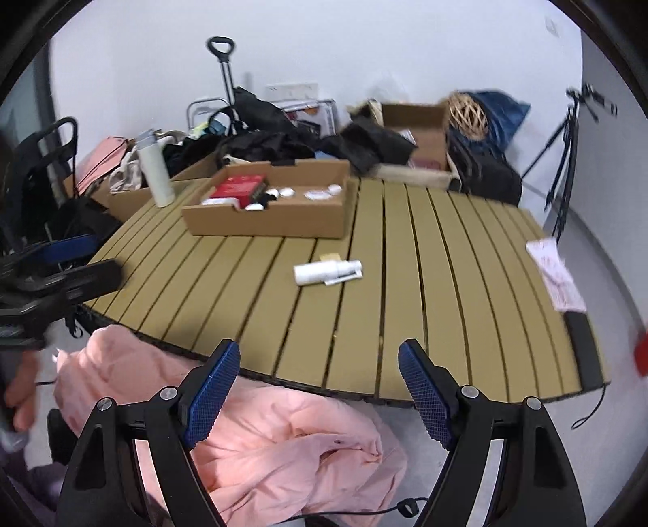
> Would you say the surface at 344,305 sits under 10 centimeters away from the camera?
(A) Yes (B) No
B
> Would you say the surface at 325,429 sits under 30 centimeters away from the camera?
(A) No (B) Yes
B
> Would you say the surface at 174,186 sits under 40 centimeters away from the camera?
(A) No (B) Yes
A
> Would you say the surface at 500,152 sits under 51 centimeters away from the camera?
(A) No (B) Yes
A
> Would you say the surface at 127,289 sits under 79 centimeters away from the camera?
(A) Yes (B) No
A
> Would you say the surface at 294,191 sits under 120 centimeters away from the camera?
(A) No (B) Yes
B
